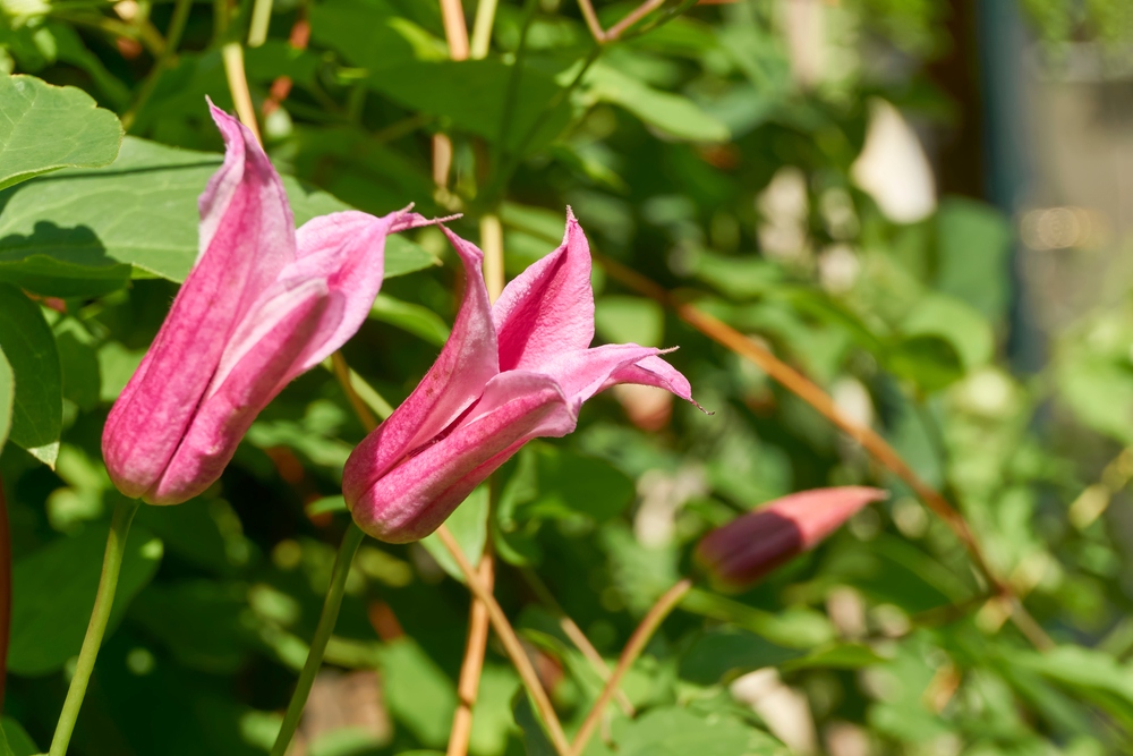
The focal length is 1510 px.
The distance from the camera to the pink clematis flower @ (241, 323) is 7.9 inches.
